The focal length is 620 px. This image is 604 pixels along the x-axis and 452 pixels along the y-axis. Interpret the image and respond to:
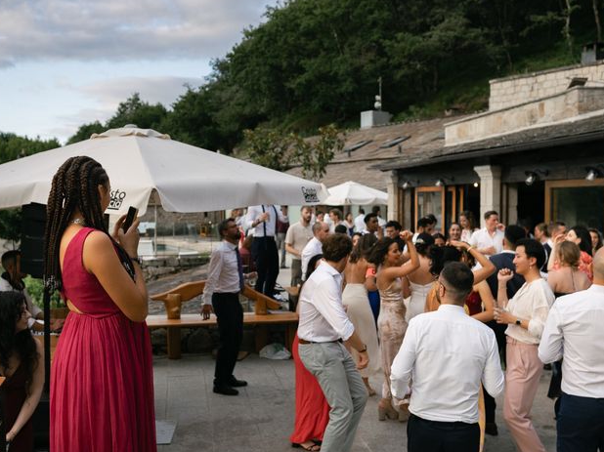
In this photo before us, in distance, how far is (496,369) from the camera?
3.42 metres

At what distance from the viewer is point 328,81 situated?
60.2 m

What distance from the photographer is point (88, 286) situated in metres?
2.78

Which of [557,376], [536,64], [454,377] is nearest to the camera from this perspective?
[454,377]

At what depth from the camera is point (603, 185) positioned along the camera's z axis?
41.0 ft

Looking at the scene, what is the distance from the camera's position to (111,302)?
282cm

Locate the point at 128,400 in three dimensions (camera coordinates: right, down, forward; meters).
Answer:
(-0.80, 0.81, 2.87)

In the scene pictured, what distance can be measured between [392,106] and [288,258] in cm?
3717

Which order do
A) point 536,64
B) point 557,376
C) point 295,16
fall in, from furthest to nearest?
point 295,16 → point 536,64 → point 557,376

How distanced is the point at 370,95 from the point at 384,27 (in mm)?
6079

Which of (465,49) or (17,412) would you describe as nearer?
(17,412)

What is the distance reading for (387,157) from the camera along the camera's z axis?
1162 inches

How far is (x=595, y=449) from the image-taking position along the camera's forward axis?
369cm

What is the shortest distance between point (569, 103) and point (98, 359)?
52.2 ft

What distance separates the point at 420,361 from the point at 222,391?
13.4 feet

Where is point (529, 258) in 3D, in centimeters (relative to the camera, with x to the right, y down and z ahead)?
(182, 26, 502)

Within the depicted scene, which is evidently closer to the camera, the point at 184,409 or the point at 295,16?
the point at 184,409

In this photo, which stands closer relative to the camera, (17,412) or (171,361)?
(17,412)

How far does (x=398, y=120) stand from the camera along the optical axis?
51745mm

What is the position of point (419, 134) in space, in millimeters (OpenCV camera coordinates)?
(6135, -4787, 32574)

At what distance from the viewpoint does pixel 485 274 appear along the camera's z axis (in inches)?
222

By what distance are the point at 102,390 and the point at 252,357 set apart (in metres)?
6.09

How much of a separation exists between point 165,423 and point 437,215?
47.7 feet
